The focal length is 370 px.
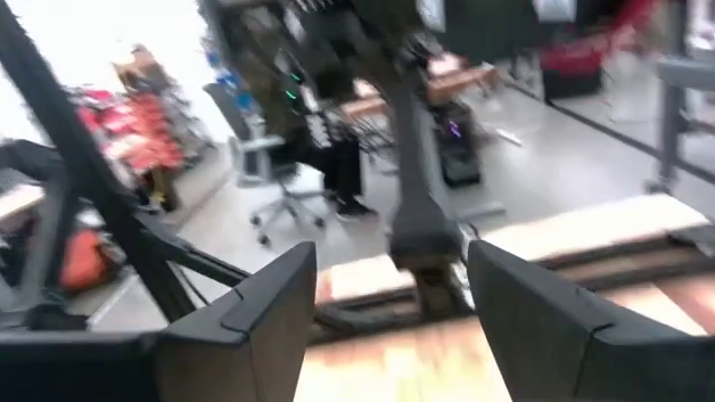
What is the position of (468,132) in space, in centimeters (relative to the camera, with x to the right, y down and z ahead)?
(74.6, -46.0, 246.9)

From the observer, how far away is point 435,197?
46.4cm

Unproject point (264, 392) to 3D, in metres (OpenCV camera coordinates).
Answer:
(-0.016, 0.034, 0.065)

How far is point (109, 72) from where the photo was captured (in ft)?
14.004

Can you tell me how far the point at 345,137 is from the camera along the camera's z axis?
2151 millimetres

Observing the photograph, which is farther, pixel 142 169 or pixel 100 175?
pixel 142 169

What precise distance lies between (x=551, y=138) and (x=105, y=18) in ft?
15.934

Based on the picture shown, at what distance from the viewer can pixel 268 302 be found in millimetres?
68

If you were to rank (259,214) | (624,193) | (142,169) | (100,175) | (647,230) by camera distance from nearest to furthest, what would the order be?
1. (100,175)
2. (647,230)
3. (624,193)
4. (259,214)
5. (142,169)

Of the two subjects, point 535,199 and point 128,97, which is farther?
point 128,97

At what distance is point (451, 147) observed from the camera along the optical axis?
8.334 ft

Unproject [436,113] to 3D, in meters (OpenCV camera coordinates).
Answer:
(0.501, -0.556, 2.326)

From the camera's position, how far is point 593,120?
297.8 centimetres

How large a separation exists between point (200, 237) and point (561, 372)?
3389 mm

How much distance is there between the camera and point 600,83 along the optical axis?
351.7cm

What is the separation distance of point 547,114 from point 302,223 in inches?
97.03

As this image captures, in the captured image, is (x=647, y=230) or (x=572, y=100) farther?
(x=572, y=100)

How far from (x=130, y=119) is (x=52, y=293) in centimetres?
437.1

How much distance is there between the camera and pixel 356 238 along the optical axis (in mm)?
2375

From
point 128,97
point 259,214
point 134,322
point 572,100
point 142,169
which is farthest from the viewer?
point 128,97

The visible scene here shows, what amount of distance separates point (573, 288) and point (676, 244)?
567 mm

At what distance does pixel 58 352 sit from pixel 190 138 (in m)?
5.785

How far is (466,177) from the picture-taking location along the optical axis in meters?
2.560
